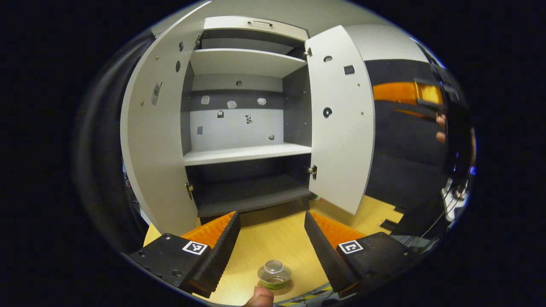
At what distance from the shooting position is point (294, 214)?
1.802ft

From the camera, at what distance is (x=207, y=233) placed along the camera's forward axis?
8.9 centimetres

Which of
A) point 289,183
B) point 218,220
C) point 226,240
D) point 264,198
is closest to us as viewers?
point 226,240

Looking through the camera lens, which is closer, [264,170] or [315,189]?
[315,189]

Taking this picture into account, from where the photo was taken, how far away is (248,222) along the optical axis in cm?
50.0

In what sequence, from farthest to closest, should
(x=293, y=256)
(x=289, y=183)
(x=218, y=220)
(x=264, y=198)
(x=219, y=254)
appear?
1. (x=289, y=183)
2. (x=264, y=198)
3. (x=293, y=256)
4. (x=218, y=220)
5. (x=219, y=254)

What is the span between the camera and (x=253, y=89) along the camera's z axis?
645 mm

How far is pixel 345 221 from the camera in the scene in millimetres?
456

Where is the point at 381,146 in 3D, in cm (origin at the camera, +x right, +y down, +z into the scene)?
(93.2, -9.0, 88.6)

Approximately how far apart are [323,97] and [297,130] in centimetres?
23.5

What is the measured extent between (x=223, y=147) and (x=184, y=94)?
348mm

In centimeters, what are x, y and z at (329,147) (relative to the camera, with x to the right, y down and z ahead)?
(19.2, -3.4, 43.5)

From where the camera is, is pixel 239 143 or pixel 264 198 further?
pixel 239 143

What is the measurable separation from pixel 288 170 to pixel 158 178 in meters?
0.605

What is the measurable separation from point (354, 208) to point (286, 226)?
278 millimetres

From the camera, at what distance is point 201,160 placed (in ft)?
1.210

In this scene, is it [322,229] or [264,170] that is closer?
[322,229]

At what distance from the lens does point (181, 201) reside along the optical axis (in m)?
0.271

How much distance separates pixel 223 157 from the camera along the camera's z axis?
0.397 metres

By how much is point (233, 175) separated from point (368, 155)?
1.925 feet

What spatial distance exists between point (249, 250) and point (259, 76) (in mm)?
918

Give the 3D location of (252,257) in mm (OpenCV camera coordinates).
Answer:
(-65, 373, 322)

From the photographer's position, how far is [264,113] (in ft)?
2.298
